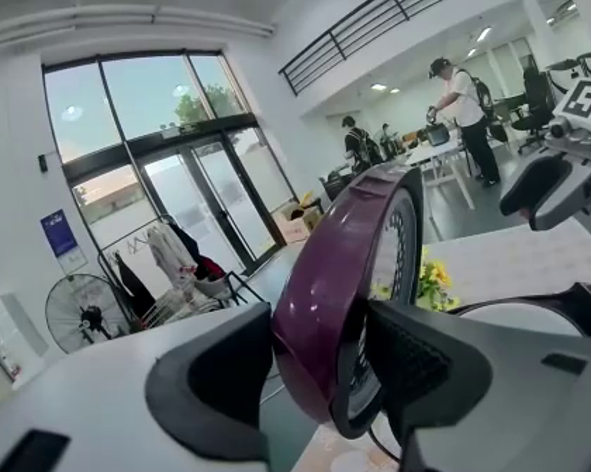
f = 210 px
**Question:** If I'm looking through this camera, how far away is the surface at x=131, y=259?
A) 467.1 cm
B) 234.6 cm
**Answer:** B

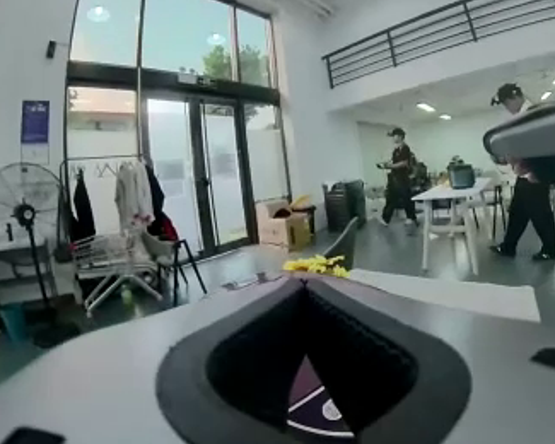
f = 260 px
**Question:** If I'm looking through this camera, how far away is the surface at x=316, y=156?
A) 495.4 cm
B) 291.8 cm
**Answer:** A

